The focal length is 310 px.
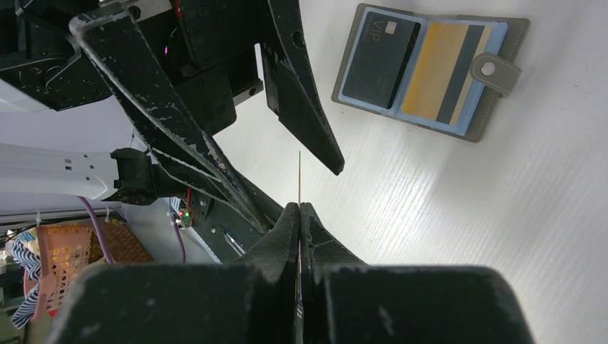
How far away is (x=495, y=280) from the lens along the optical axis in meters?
0.033

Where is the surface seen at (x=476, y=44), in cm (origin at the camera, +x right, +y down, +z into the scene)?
(14.9, -11.1, 26.3)

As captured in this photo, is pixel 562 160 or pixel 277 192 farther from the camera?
pixel 277 192

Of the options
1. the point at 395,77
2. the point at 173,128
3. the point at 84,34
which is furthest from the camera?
the point at 395,77

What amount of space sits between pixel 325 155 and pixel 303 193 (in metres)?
0.220

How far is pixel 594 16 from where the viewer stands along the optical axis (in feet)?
0.730

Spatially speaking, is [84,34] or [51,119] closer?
[84,34]

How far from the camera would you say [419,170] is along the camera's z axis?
307 millimetres

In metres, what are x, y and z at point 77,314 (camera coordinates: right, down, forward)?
(-0.022, 0.014, 0.031)

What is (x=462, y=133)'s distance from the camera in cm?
27.3

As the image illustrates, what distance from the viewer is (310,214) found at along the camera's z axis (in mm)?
124

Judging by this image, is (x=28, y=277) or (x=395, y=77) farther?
(x=28, y=277)

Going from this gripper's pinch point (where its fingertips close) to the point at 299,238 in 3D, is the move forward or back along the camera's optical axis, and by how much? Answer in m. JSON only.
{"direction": "back", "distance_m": 0.049}

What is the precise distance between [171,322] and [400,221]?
12.36 inches

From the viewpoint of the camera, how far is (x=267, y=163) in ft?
1.496

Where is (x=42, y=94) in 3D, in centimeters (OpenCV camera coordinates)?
(-19.3, -5.9, 22.8)

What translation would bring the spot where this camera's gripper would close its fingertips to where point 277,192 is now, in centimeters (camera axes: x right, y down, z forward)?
(-3.3, 1.1, 29.3)

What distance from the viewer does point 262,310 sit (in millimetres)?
41

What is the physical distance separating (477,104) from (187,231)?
0.539 m

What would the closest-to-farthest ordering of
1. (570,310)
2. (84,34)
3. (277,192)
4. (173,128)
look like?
(84,34), (173,128), (570,310), (277,192)

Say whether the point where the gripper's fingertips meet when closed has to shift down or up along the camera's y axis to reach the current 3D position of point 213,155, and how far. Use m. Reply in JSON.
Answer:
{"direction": "up", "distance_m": 0.026}

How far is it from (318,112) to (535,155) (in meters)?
0.189

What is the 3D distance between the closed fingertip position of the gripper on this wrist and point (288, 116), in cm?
7.5

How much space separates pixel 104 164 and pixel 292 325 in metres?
0.503

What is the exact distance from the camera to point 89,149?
0.752 m

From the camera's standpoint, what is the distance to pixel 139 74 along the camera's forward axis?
132mm

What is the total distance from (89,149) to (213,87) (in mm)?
737
